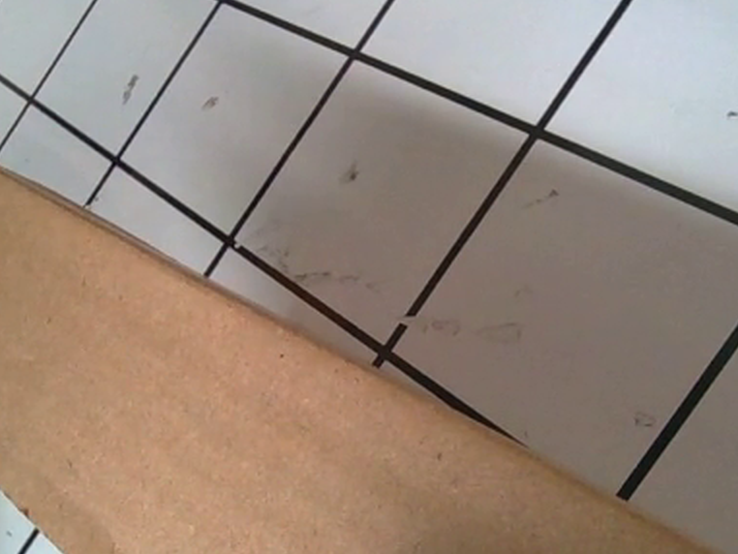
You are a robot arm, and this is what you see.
Looking through the camera, pixel 537,217 is about 28.1 cm away.
Looking through the camera, pixel 492,456 is about 9.4 cm away.
Looking through the camera, pixel 518,467 is about 9.3 cm away.
